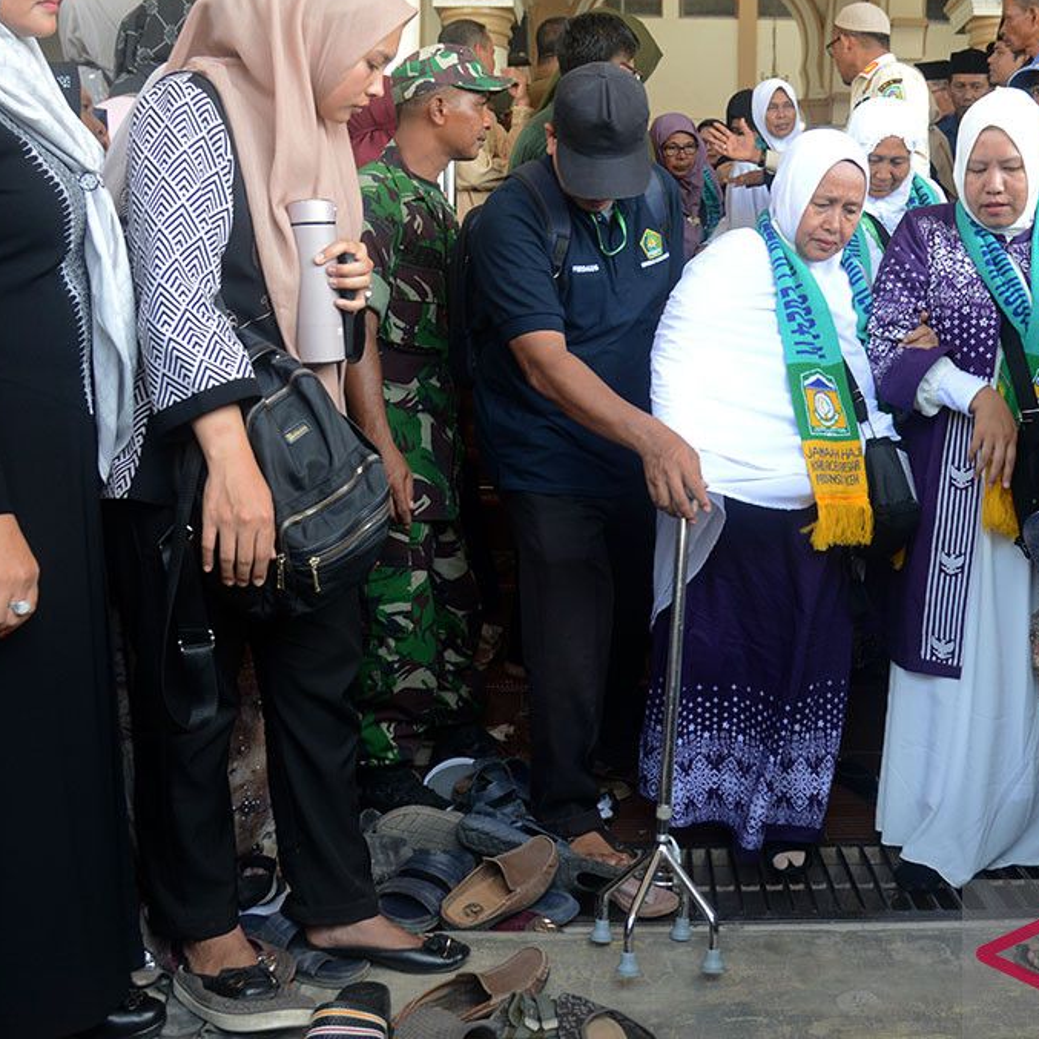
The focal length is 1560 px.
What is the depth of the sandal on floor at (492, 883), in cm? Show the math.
Edges: (440, 914), (560, 857)
Actual size ≈ 24.9 cm
Size in the image = √((560 − 440)² + (914 − 857)²) = 133 px
Depth = focal length × actual size / size in the image = 1560 × 24.9 / 133 = 292.1 cm
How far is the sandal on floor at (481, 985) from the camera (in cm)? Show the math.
Edges: (394, 1025), (549, 966)
Actual size ≈ 26.9 cm
Size in the image = √((549 − 394)² + (1025 − 966)²) = 166 px
Depth = focal length × actual size / size in the image = 1560 × 26.9 / 166 = 252.8 cm
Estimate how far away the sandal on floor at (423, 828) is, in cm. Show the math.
Edges: (375, 822), (457, 833)
Actual size ≈ 16.9 cm
Size in the image = √((457 − 375)² + (833 − 822)²) = 83 px
Depth = focal length × actual size / size in the image = 1560 × 16.9 / 83 = 317.6 cm
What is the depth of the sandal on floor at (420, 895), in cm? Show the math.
Edges: (382, 908), (473, 858)
Actual size ≈ 19.7 cm
Size in the image = √((473 − 382)² + (908 − 858)²) = 104 px
Depth = focal length × actual size / size in the image = 1560 × 19.7 / 104 = 295.5 cm
